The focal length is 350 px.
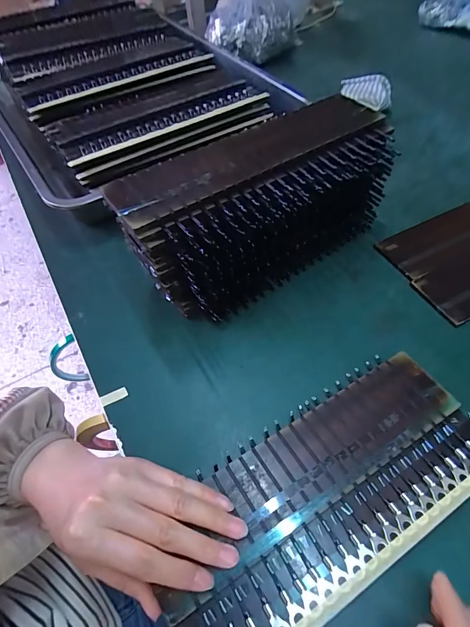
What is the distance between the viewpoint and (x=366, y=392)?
0.289 meters

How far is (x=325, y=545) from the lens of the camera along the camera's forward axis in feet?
0.738

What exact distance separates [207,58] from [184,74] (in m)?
0.042

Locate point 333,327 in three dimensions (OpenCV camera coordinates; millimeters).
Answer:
(97, 16, 344)

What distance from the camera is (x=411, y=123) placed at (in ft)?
1.876

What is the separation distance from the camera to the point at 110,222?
1.468 feet

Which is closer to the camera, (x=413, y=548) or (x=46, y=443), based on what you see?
(x=413, y=548)

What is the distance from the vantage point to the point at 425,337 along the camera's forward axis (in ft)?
1.084

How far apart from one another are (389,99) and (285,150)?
38.3cm

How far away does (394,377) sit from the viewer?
0.298 metres

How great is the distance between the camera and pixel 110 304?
1.235ft

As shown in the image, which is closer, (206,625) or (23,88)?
(206,625)

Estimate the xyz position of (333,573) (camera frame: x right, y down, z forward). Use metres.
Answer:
(0.065, 0.173, 0.216)

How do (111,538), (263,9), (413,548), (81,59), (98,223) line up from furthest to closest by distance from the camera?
(263,9) → (81,59) → (98,223) → (413,548) → (111,538)

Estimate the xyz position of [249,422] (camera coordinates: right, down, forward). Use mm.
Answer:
(12, 93, 286)

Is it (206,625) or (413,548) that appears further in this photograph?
(413,548)

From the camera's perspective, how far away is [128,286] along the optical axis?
388 millimetres

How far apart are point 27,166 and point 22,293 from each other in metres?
1.102

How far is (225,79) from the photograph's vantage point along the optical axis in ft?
1.736

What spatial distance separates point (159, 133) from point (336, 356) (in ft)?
1.123

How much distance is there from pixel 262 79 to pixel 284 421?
475mm

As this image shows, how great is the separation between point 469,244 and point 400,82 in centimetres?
38.0

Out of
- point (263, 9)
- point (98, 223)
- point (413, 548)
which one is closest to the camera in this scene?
point (413, 548)
